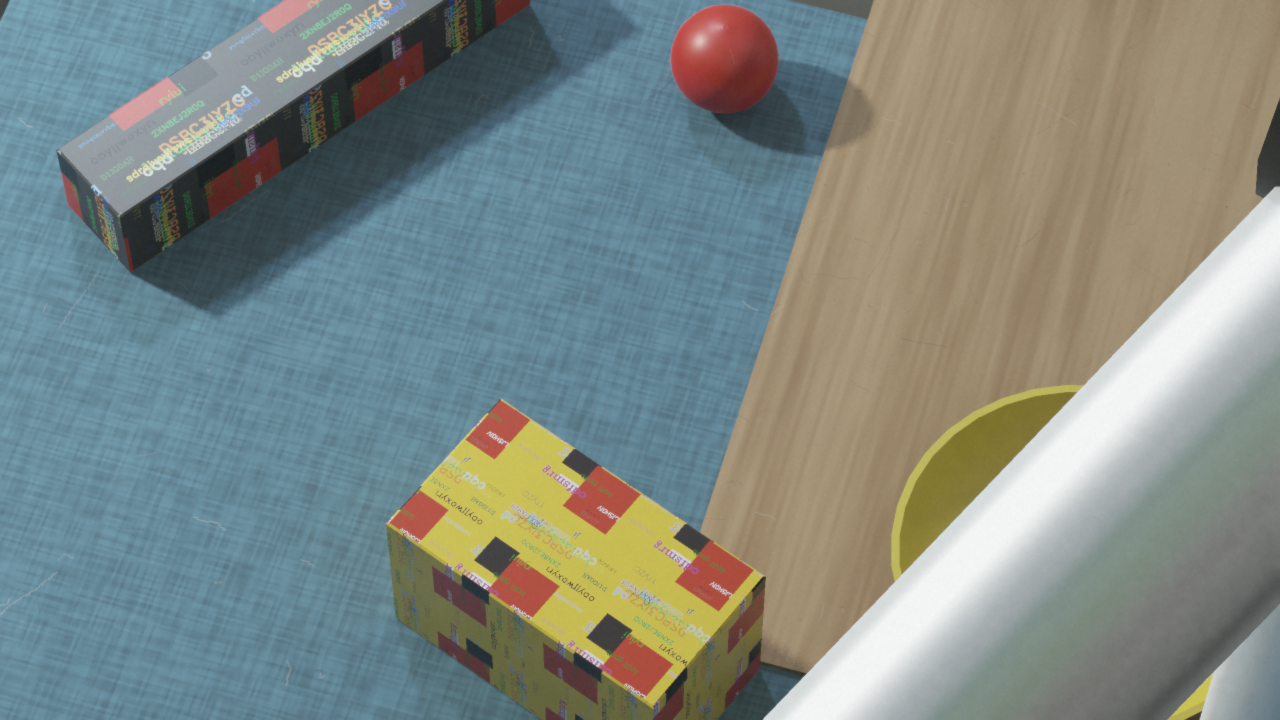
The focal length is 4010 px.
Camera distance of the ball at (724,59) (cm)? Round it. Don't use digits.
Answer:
one hundred fifty-eight centimetres
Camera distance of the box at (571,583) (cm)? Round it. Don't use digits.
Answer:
one hundred forty-two centimetres
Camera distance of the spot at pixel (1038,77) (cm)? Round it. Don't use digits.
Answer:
one hundred sixty-two centimetres
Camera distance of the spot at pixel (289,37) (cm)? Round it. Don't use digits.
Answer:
one hundred fifty-eight centimetres
